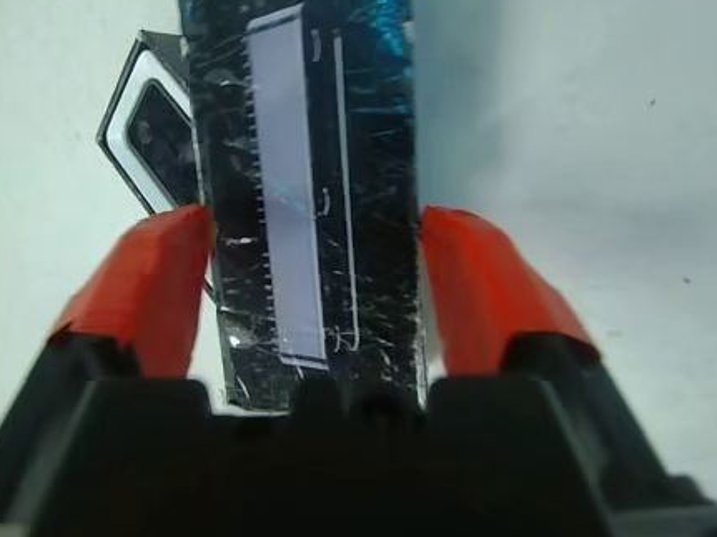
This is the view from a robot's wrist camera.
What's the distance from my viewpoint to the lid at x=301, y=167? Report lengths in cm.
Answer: 12.0cm
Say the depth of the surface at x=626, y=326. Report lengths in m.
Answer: 0.126m
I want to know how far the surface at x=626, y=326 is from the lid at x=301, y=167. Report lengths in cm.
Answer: 8.7cm
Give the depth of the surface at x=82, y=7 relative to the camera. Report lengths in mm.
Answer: 198mm
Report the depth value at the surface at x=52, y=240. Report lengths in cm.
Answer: 25.0cm
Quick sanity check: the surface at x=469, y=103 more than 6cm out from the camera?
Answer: yes
